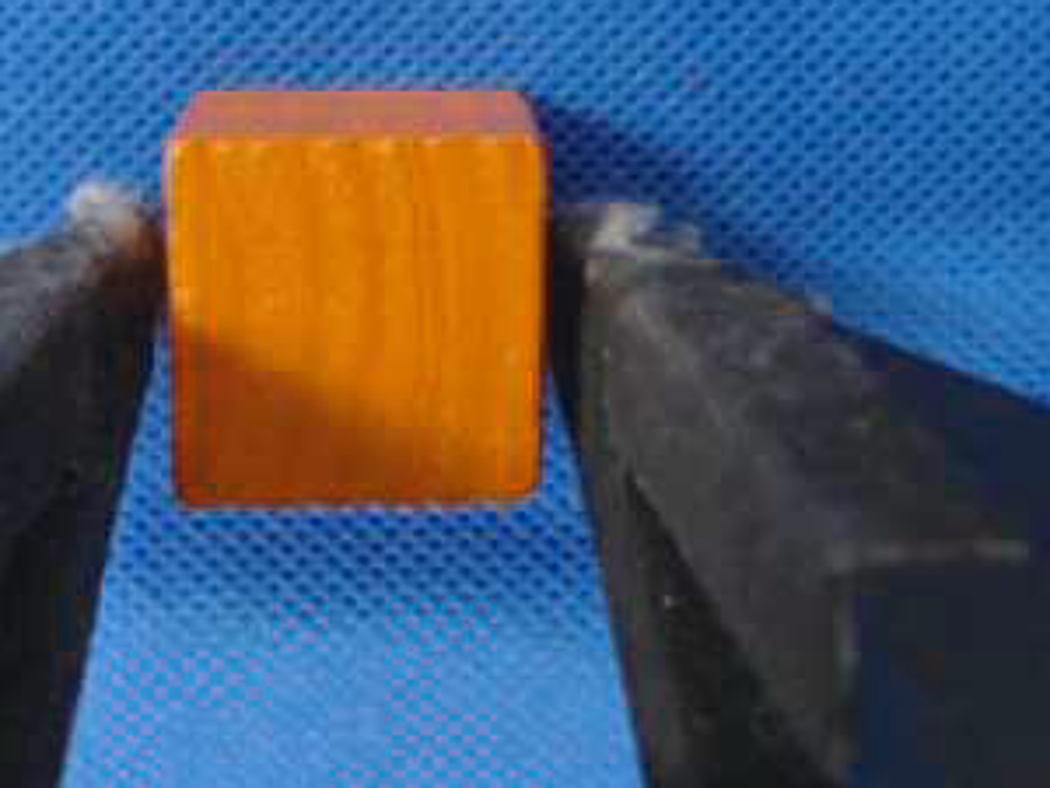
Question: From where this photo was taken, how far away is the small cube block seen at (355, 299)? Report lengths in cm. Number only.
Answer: 16.4

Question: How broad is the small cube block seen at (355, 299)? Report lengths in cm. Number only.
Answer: 2.7

